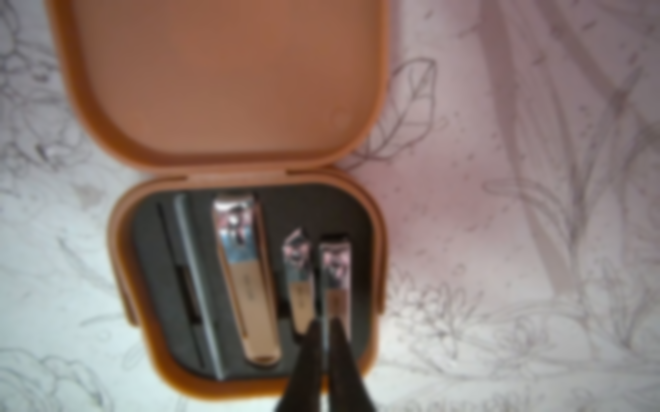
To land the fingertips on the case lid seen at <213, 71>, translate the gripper 4.2 cm to the left, 9.0 cm up and 3.4 cm forward.
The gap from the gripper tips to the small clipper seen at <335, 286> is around 1.8 cm.
